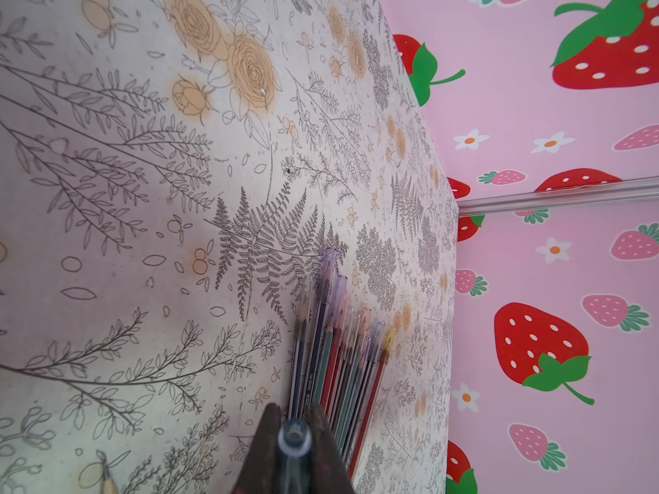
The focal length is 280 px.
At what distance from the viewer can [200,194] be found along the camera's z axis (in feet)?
0.474

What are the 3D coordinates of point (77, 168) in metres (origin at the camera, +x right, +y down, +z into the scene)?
(-0.100, -0.030, 0.099)

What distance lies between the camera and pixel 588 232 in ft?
2.315

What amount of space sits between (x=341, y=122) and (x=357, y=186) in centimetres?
6.3

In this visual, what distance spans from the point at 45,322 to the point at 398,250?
37.6cm

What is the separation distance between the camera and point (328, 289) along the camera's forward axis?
0.238 meters

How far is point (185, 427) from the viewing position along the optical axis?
0.132m

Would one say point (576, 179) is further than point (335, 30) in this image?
Yes

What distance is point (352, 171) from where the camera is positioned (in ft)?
0.969

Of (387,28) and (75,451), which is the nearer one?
(75,451)

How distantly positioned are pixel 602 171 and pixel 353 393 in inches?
28.88

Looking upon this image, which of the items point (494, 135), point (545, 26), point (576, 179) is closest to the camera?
point (545, 26)

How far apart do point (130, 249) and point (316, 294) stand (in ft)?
0.480

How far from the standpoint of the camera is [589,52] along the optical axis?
44.3 centimetres

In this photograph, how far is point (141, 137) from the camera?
0.120m

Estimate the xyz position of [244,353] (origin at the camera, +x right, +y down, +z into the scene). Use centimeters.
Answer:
(-5.4, 6.2, 16.5)

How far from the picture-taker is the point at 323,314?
0.766 feet

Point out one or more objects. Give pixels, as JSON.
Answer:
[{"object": "clear protective cover", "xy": [295, 439]}]
